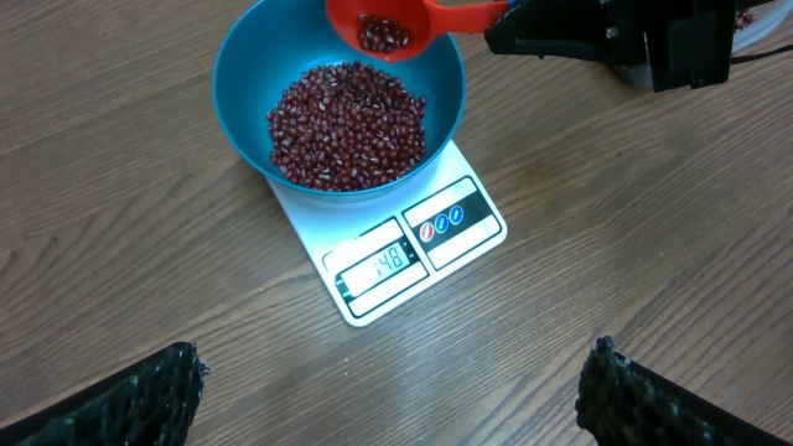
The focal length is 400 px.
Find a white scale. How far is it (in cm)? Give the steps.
Position in the image: (387, 243)
Edge pixels: (311, 257), (471, 168)
Apparent size = sqrt((471 - 311)**2 + (257 - 168)**2) = 183 px
Real size ~ 15.1 cm
Depth = focal length * real size / apparent size = 400 * 15.1 / 183 = 33.0 cm
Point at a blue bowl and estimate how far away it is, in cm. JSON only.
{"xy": [281, 41], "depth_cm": 31.0}
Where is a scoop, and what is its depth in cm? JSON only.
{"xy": [430, 19], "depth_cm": 22.6}
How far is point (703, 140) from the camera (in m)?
0.390
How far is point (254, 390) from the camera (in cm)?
30.2
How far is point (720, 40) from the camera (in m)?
0.164
